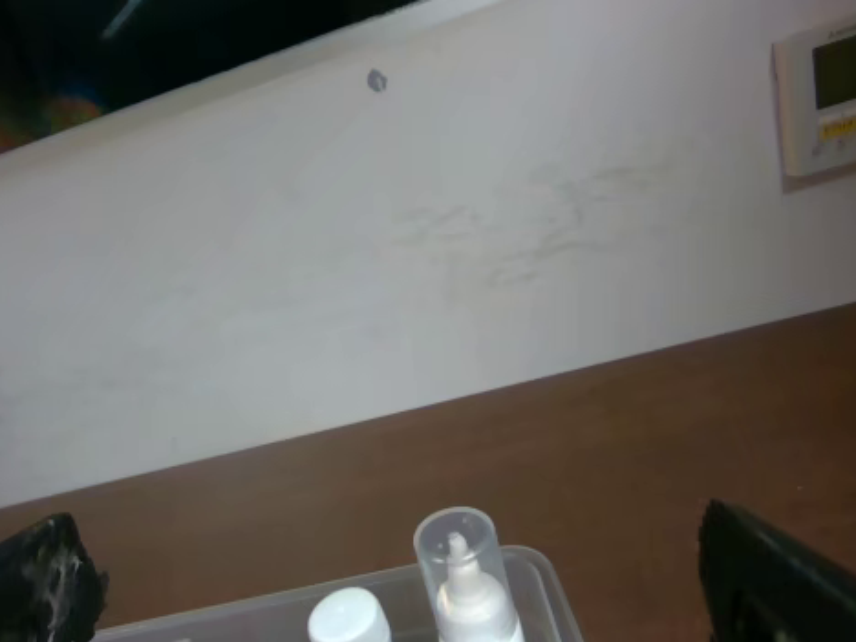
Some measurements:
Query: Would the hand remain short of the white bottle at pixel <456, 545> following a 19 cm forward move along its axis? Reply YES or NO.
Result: NO
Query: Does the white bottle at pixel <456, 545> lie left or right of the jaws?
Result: right
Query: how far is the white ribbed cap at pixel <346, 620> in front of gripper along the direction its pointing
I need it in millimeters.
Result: around 89 mm
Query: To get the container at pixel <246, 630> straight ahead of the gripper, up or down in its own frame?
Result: down
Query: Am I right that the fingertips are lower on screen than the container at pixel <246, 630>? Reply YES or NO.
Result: NO
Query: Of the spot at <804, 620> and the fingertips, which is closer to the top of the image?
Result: the fingertips
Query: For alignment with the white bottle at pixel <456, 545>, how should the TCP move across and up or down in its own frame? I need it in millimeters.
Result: right 31 mm, down 86 mm
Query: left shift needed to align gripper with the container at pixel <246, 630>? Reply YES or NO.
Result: YES
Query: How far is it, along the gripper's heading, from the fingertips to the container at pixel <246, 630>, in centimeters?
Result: around 12.4 cm
